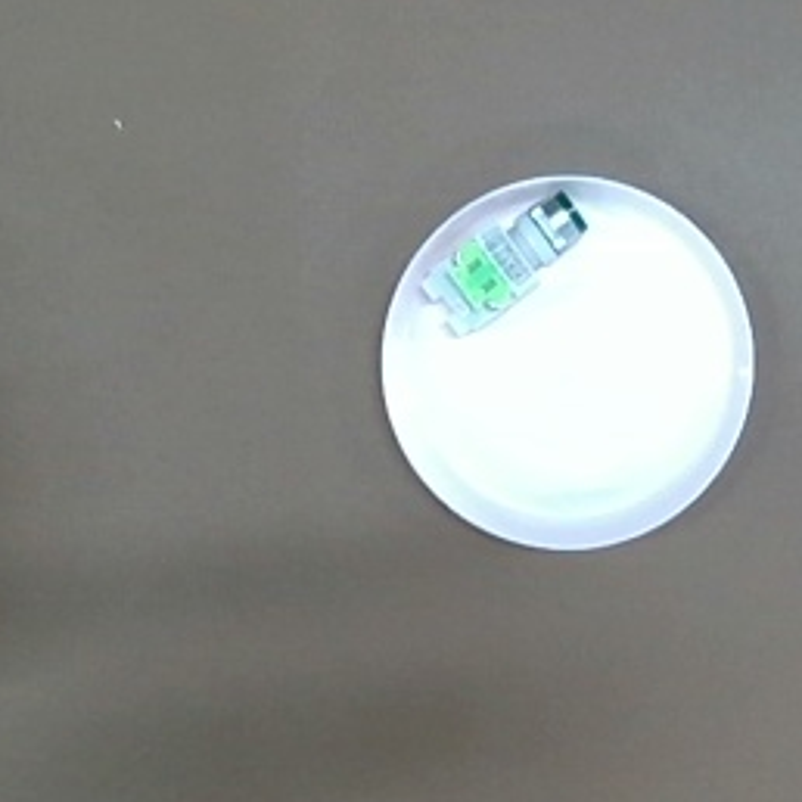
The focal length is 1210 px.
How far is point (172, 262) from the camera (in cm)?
60.8
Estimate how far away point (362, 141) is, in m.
0.599
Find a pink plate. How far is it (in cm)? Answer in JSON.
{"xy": [592, 411], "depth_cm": 60.8}
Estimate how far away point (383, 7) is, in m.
0.591
